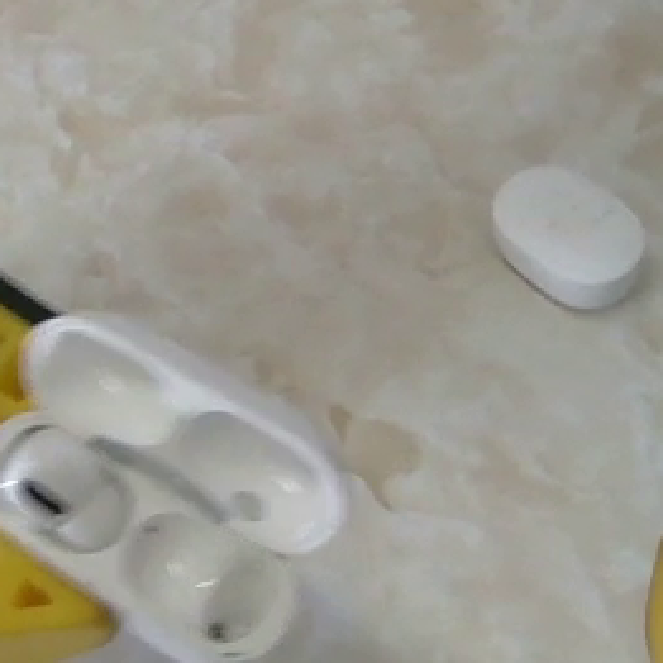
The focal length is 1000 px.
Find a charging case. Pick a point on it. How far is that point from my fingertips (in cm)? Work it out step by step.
Where the fingertips would meet: at (278, 584), depth ≈ 9.3 cm
Charging case: at (155, 477), depth ≈ 16.7 cm
Ahead = object depth - fingertip depth = 16.7 - 9.3 = 7.4 cm
Right of the fingertips ≈ -2.0 cm
Down from the fingertips ≈ 1.0 cm
Distance = sqrt(ahead^2 + right^2 + down^2) = sqrt(7.4^2 + (-2.0)^2 + 1.0^2) = 7.7 cm
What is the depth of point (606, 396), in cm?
34.9
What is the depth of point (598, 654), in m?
0.302
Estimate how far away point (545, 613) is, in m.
0.312
